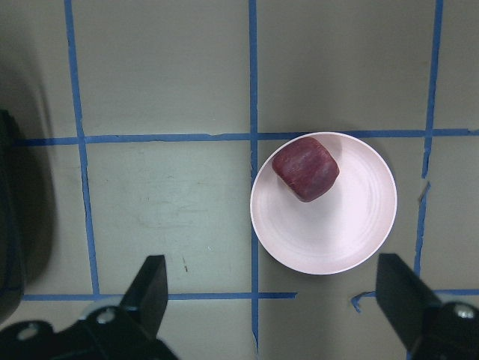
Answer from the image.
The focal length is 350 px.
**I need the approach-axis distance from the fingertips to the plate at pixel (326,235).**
~32.8 centimetres

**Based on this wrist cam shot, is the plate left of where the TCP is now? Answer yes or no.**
no

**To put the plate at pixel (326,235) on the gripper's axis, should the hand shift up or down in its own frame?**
down

